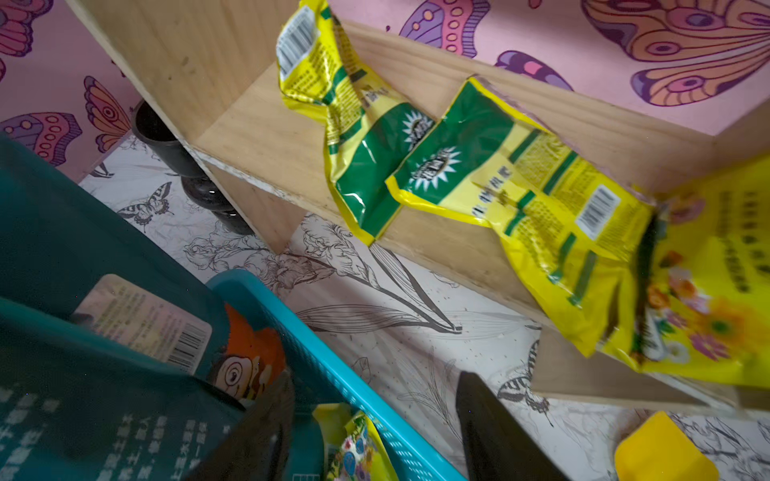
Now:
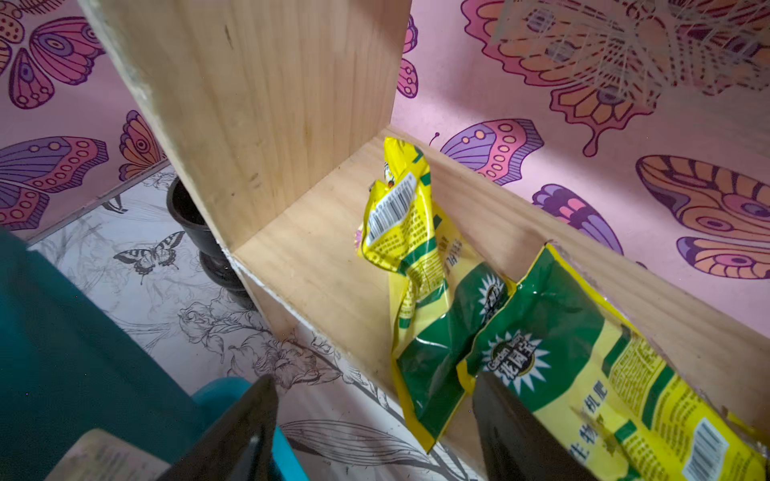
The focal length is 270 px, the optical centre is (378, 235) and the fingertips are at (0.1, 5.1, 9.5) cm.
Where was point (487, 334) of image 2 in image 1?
[415, 158]
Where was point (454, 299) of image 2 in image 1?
[374, 124]
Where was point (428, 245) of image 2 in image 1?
[339, 75]
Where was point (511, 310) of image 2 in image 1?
[436, 137]
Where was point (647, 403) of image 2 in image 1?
[550, 179]
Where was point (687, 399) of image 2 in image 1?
[587, 173]
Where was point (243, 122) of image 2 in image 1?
out of view
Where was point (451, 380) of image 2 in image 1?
[384, 194]
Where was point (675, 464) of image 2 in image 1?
[569, 216]
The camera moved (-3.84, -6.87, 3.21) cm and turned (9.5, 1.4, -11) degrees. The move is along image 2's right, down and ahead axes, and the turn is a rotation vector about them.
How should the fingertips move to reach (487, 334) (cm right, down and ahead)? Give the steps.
Match in image 1: (415, 158)
Lens distortion: small, but non-square pixels can throw off triangulation
Depth by eye ≈ 16.3 cm
Right of the camera ≈ 6.6 cm
Down from the camera ≈ 5.6 cm
From the fingertips = (right, down, depth) − fingertips = (6.6, 5.6, 16.3) − (0.1, 5.1, 9.5) = (6.5, 0.5, 6.8) cm
Between the fingers? no
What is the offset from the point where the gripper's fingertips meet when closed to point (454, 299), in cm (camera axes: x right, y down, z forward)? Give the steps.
Match in image 1: (374, 124)
Lens distortion: small, but non-square pixels can throw off triangulation
Depth by eye ≈ 15.1 cm
Right of the camera ≈ 4.3 cm
Down from the camera ≈ 3.3 cm
From the fingertips = (right, down, depth) − fingertips = (4.3, 3.3, 15.1) − (0.1, 5.1, 9.5) = (4.2, -1.8, 5.6) cm
Between the fingers? no
